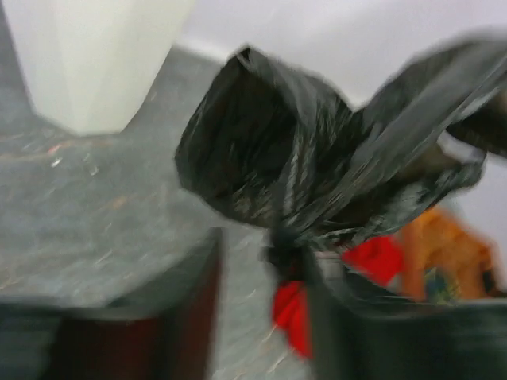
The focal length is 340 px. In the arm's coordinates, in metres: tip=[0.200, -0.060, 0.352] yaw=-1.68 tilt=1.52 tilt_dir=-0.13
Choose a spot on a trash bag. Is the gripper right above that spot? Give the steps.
Trash bag: at (325, 172)
Going straight down, the gripper lands at: (260, 234)
Offset right in the image ≈ 0.012 m
Offset up in the image ≈ 0.014 m
Image right, in the arm's axes = (cos(yaw), sin(yaw)) = (cos(-1.68), sin(-1.68)) = (-0.109, -0.994)
Image up, in the arm's axes = (-sin(yaw), cos(yaw)) = (0.994, -0.109)
Move = offset right × image right + offset up × image up = 0.012 × (-0.109, -0.994) + 0.014 × (0.994, -0.109) = (0.013, -0.013) m
New position = tip + move = (0.200, -0.060) + (0.013, -0.013) = (0.213, -0.073) m
Length of the move = √(0.013² + (-0.013)²) = 0.018 m
Lined up (within 0.02 m)? 0.018 < 0.02, so yes
